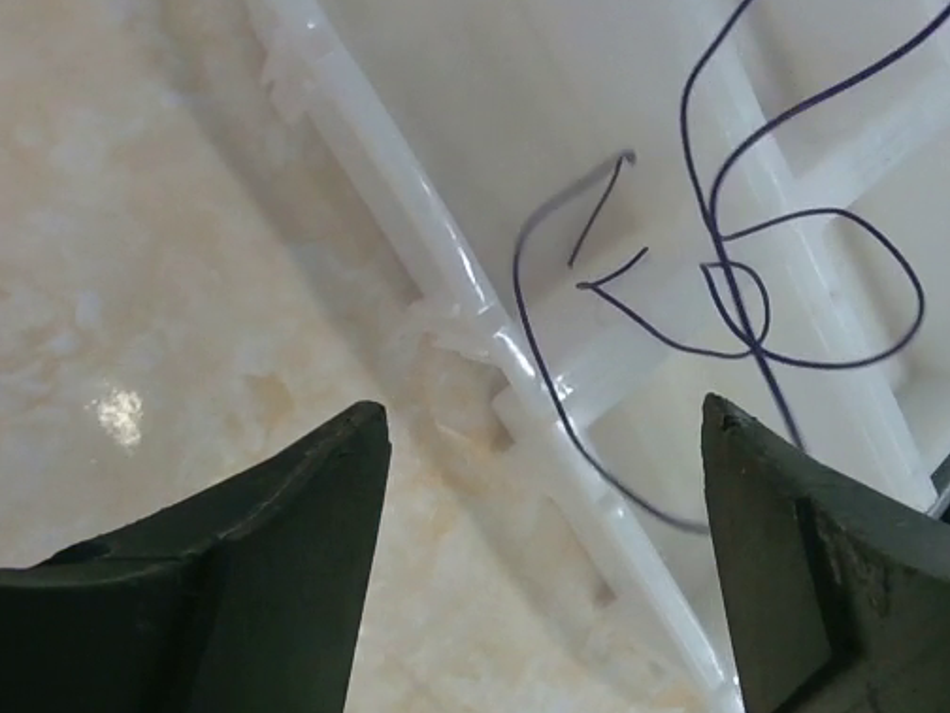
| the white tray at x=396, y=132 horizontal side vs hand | Left. |
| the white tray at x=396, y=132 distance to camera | 8 in. |
